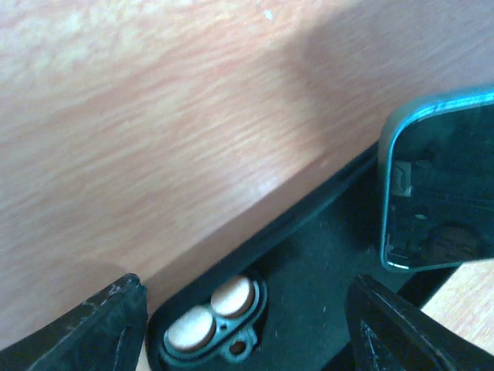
how much do i slide the jaws over and up or down so they're lined up on the phone at 436,141
Measure in metres. A rough figure will do. Positive means left and up.
-0.06, 0.04

